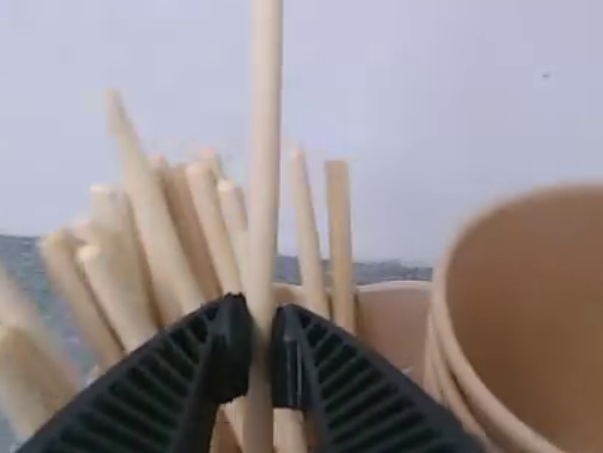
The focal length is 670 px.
What distance is the others at pixel (x=155, y=229) from the camera at? Tell me briefly. The others at pixel (x=155, y=229) is at a depth of 15.1 centimeters.
Judging from the image, how far is the others at pixel (x=155, y=229) from pixel (x=422, y=60)? Tell me briefly. Pixel (x=422, y=60) lies at a distance from the others at pixel (x=155, y=229) of about 24.9 centimeters.
Depth estimate for pixel (x=147, y=210), please. Tell me briefly. Seen from the camera, pixel (x=147, y=210) lies at a depth of 15.0 centimeters.
